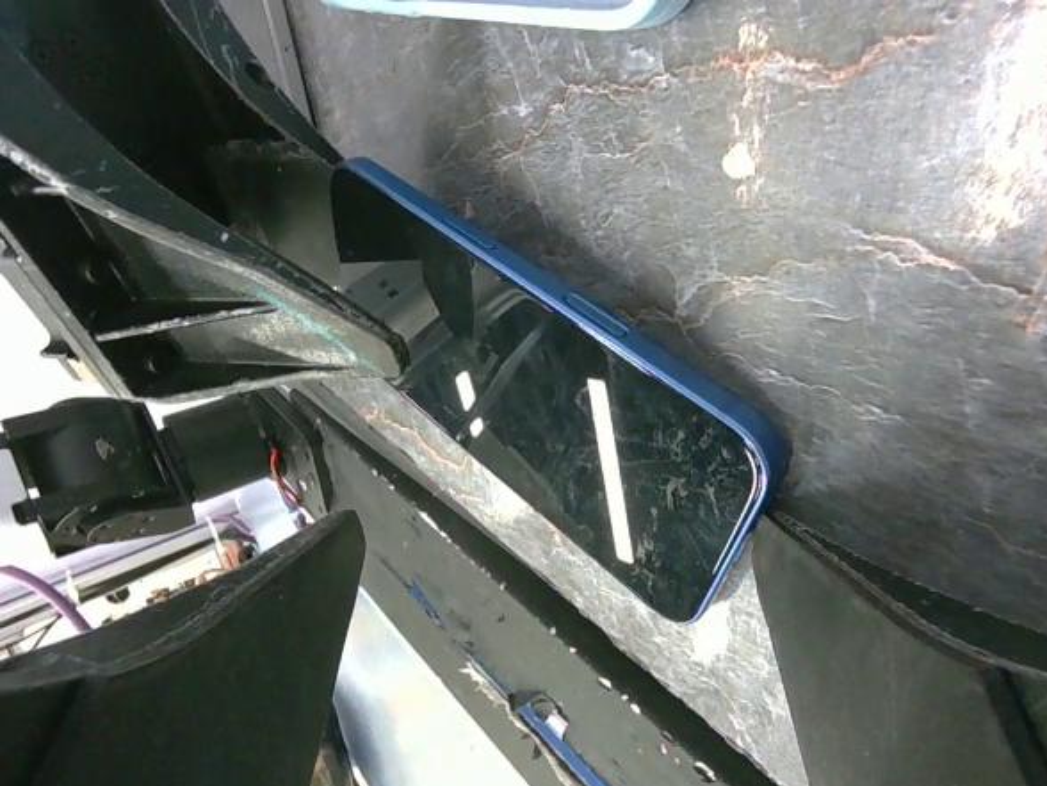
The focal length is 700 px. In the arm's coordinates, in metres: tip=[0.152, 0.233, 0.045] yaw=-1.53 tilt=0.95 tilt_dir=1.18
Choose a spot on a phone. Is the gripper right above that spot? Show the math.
Phone: pixel (570, 448)
Going straight down, the gripper lands at: (645, 484)
Gap right in the picture ≈ -0.025 m
Gap up in the picture ≈ -0.001 m
Picture right, in the arm's axes = (cos(yaw), sin(yaw)) = (cos(-1.53), sin(-1.53)) = (0.041, -0.999)
Picture up, in the arm's axes = (-sin(yaw), cos(yaw)) = (0.999, 0.041)
Move = gap right × picture right + gap up × picture up = -0.025 × (0.041, -0.999) + (-0.001) × (0.999, 0.041) = (-0.002, 0.025) m
New position = tip + move = (0.152, 0.233) + (-0.002, 0.025) = (0.150, 0.258) m
Length of the move = √((-0.002)² + 0.025²) = 0.025 m
Lined up (within 0.02 m)? 0.025 ≥ 0.02, so no
